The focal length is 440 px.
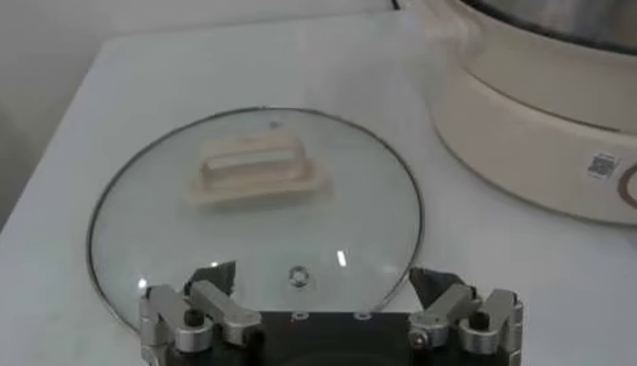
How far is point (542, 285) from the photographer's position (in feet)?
1.02

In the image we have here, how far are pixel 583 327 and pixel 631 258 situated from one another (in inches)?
3.12

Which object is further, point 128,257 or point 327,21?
point 327,21

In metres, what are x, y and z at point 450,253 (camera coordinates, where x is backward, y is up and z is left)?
(-0.331, -0.052, -0.099)

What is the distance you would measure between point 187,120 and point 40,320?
0.24 m

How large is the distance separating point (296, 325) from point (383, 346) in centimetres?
3.1

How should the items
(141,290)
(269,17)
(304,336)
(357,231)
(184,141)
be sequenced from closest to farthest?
(304,336), (141,290), (357,231), (184,141), (269,17)

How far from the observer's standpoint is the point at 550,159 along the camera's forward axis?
32.7 cm

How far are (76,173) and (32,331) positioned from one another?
0.550ft

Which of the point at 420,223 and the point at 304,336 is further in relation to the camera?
the point at 420,223

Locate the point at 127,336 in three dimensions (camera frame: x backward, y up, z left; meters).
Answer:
(-0.277, -0.099, 0.125)

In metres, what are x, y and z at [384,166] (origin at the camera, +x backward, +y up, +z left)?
(-0.398, 0.015, -0.060)

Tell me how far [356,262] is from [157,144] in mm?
237

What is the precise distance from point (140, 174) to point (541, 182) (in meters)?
0.34

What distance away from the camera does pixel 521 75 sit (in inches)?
12.21

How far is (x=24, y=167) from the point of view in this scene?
0.68m

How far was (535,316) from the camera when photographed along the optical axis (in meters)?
0.29

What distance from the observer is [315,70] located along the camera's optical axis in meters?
0.54

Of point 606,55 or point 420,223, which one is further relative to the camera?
point 420,223

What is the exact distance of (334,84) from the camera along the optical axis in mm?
509

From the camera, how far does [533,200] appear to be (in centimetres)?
35.6

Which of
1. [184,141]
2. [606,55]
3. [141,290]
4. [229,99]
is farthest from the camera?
[229,99]

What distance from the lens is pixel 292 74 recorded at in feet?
1.73
